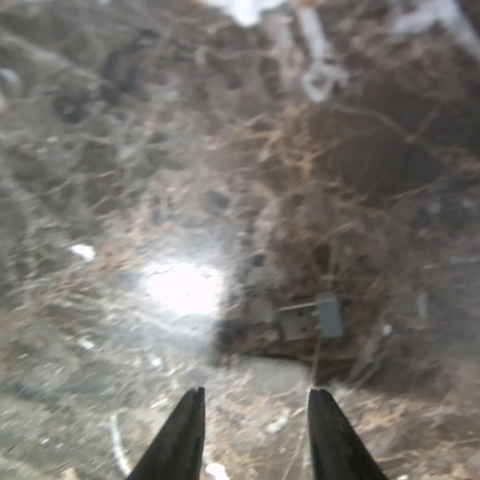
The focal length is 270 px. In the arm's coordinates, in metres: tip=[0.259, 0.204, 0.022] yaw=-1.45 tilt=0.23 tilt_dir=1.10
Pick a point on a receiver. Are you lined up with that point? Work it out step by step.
Receiver: pixel (313, 321)
Where the gripper would land: (259, 376)
Offset right in the image ≈ 0.018 m
Offset up in the image ≈ 0.025 m
Image right, in the arm's axes = (cos(yaw), sin(yaw)) = (cos(-1.45), sin(-1.45)) = (0.121, -0.993)
Image up, in the arm's axes = (-sin(yaw), cos(yaw)) = (0.993, 0.121)
Move = offset right * image right + offset up * image up = 0.018 * (0.121, -0.993) + 0.025 * (0.993, 0.121) = (0.027, -0.015) m
Goal = tip + move = (0.259, 0.204) + (0.027, -0.015) = (0.286, 0.189) m
Length of the move = sqrt(0.027^2 + (-0.015)^2) = 0.031 m
Lined up (within 0.02 m)? 0.031 >= 0.02, so no
